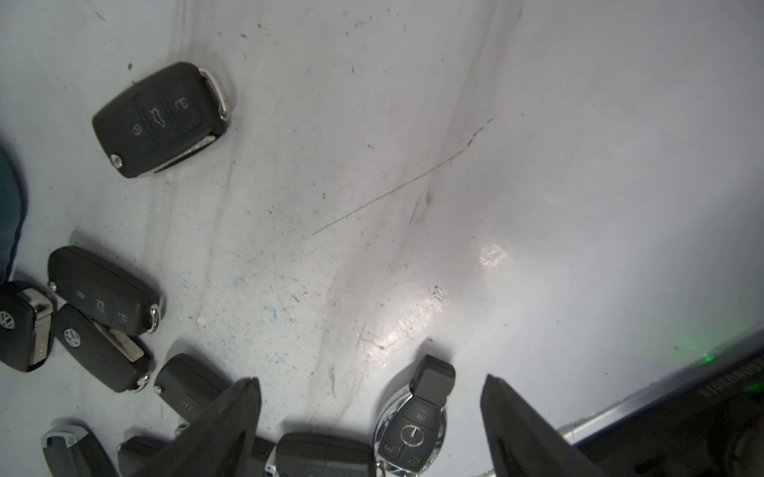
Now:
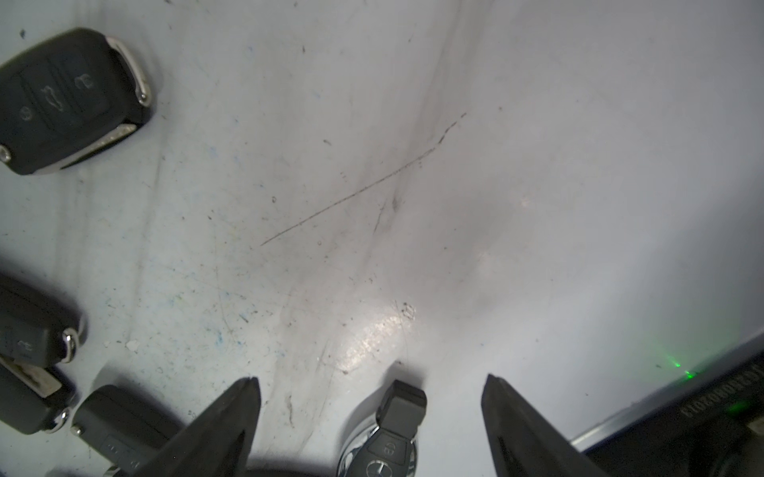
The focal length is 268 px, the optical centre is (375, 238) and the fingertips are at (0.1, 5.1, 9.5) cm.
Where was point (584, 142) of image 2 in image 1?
[599, 143]
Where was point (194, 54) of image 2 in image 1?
[263, 77]
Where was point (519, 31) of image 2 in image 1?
[541, 47]
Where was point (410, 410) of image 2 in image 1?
[441, 381]
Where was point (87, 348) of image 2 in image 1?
[165, 322]
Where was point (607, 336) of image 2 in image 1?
[624, 320]
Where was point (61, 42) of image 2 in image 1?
[167, 73]
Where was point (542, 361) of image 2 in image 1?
[562, 341]
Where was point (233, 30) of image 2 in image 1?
[295, 57]
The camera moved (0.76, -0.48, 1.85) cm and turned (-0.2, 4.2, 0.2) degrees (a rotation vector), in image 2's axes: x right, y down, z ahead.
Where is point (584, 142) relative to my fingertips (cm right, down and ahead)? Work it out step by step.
Match in image 1: (599, 143)
Lens distortion: small
With the camera's turn undone = (599, 143) rotated by (0.2, -4.2, -0.2) degrees = (567, 147)
Disparity in x = 567 - 584 = -17 px
Pixels from centre = 567 - 375 = 192 px
Depth = (focal length · move right - pixels from centre · move ahead) / disparity = (268 · 0.76 - 192 · 1.85) / (-17) = (203.68 - 355.2) / (-17) = -151.52 / (-17) = 8.9 cm
Right of the camera ≈ 7.0 cm
Down from the camera ≈ -3.0 cm
Offset = (right, down, depth) - fingertips = (7.0, -3.0, 8.9) - (0.1, 5.1, 9.5) = (6.9, -8.1, -0.6) cm
Between the fingers? no
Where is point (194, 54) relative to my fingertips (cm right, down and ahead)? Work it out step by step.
Match in image 1: (263, 77)
Lens distortion: small
With the camera's turn undone = (263, 77) rotated by (0.2, -4.2, -0.2) degrees = (238, 71)
Disparity in x = 238 - 194 = 44 px
Pixels from centre = 238 - 375 = -137 px
Depth = (focal length · move right - pixels from centre · move ahead) / disparity = (268 · 0.76 - (-137) · 1.85) / 44 = (203.68 - (-253.45)) / 44 = 457.13 / 44 = 10.4 cm
Right of the camera ≈ -7.0 cm
Down from the camera ≈ -6.7 cm
Offset = (right, down, depth) - fingertips = (-7.0, -6.7, 10.4) - (0.1, 5.1, 9.5) = (-7.1, -11.8, 0.9) cm
Between the fingers? no
